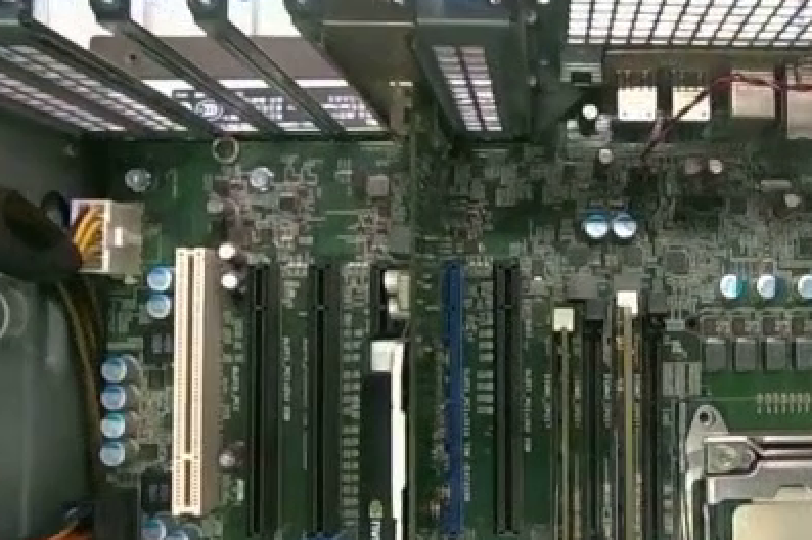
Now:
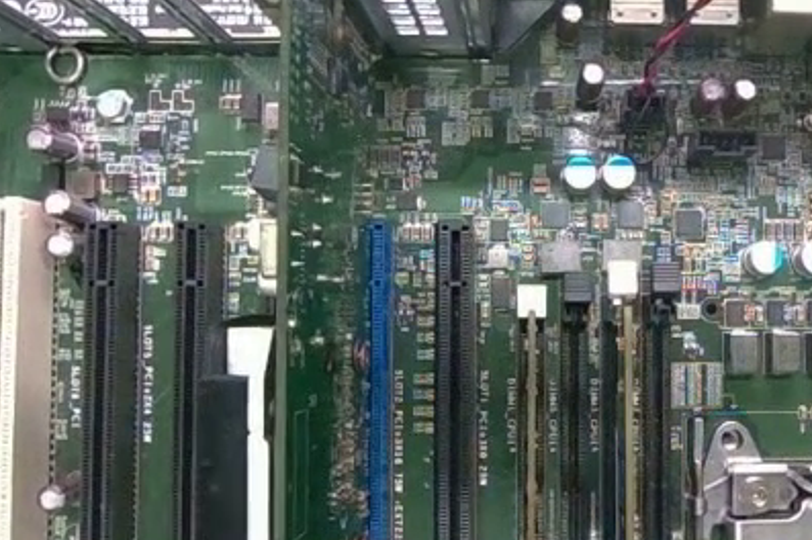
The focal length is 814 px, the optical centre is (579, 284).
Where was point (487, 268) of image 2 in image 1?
[529, 295]
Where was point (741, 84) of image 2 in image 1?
[713, 162]
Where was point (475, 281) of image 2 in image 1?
[521, 304]
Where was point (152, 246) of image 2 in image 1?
[289, 280]
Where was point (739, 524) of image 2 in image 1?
[712, 479]
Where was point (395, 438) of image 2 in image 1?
[464, 417]
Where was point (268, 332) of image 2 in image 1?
[401, 344]
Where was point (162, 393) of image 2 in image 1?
[297, 386]
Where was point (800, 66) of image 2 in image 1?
[757, 145]
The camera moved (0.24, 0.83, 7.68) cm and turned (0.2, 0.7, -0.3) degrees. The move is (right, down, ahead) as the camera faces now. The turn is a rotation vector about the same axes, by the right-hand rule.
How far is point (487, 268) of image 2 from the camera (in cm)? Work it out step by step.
Match in image 1: (529, 295)
Lens distortion: small
Corrected for the turn = (529, 295) rotated by (-0.2, -0.7, 0.3) degrees = (519, 298)
Disparity in x = 519 - 487 = 32 px
Pixels from centre = 519 - 579 = -60 px
Depth = (focal length * move right - pixels from centre * move ahead) / disparity = (814 * 0.24 - (-60) * 7.68) / 32 = (195.36 - (-460.8)) / 32 = 656.16 / 32 = 20.5 cm
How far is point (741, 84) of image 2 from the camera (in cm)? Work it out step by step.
Match in image 1: (713, 162)
Lens distortion: small
Corrected for the turn = (713, 162) rotated by (-0.2, -0.7, 0.3) degrees = (703, 166)
Disparity in y = 166 - 84 = 82 px
Pixels from centre = 166 - 284 = -118 px
Depth = (focal length * move down - pixels from centre * move ahead) / disparity = (814 * 0.83 - (-118) * 7.68) / 82 = (675.62 - (-906.24)) / 82 = 1581.86 / 82 = 19.3 cm
